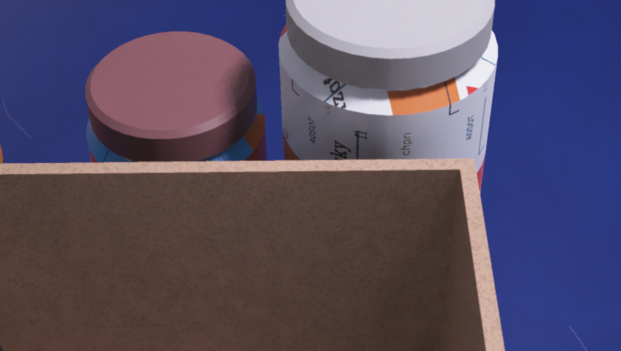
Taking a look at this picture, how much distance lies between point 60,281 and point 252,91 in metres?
0.09

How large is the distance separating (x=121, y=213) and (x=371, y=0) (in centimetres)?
9.5

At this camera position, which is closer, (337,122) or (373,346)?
(337,122)

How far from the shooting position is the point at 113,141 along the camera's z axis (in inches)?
13.70

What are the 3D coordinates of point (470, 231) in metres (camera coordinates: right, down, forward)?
(0.042, 0.015, 0.285)

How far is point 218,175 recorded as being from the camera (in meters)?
0.30

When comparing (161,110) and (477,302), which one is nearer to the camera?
(477,302)

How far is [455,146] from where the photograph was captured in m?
0.33

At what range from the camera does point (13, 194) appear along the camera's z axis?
0.31m

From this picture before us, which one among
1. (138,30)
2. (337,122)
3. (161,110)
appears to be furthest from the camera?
(138,30)

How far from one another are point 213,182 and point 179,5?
0.933ft

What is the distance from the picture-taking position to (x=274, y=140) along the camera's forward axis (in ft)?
1.62

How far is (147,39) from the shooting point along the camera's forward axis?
375mm

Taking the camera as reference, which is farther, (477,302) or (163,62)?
(163,62)

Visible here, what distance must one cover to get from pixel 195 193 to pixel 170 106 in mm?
50

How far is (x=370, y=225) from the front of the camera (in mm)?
317

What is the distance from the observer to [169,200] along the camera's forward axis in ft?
1.02

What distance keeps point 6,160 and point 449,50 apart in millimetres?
255

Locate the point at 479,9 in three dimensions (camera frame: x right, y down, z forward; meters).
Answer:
(0.048, -0.048, 0.311)

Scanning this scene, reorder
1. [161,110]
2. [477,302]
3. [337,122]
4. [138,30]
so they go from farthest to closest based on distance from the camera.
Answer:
1. [138,30]
2. [161,110]
3. [337,122]
4. [477,302]

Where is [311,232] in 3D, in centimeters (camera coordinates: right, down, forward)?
(0.0, 1.7, 32.0)

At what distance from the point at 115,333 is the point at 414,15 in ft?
0.46

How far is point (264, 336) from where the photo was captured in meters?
0.35
